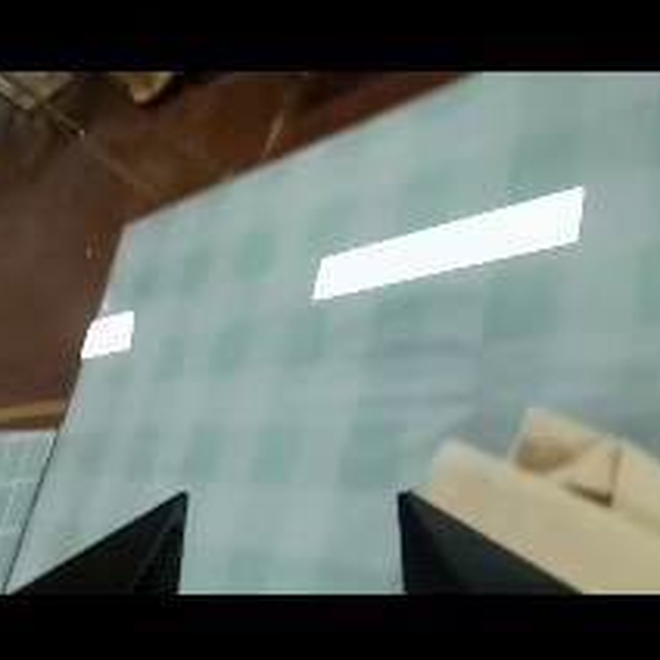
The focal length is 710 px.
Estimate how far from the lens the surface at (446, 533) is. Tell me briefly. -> Roughly 16.3 centimeters.
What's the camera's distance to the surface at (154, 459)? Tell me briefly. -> I'd say 54.8 centimeters.
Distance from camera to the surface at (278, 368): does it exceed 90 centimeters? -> no
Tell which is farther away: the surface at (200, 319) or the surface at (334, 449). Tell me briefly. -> the surface at (200, 319)
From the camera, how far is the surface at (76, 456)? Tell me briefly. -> Close to 63.7 centimeters.
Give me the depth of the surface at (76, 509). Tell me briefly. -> Roughly 59.6 centimeters.
